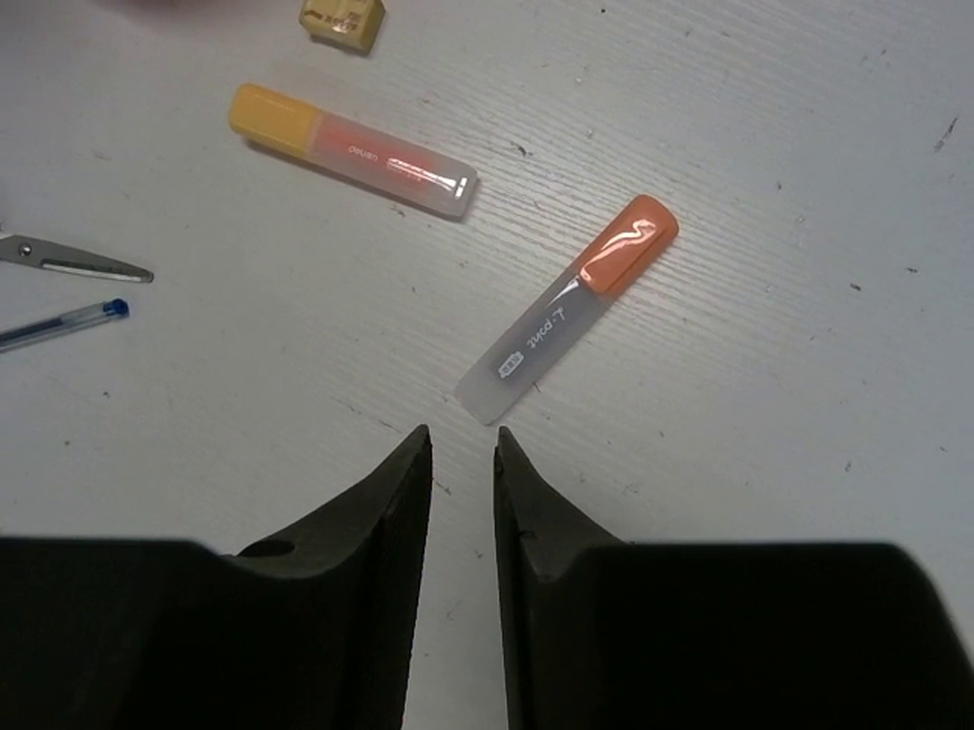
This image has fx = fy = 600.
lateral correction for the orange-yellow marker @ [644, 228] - Right.
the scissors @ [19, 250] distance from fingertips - 0.294 m.
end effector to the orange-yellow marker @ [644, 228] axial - 0.115 m.
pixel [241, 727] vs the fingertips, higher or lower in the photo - Lower.
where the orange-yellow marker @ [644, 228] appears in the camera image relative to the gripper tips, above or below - Above.
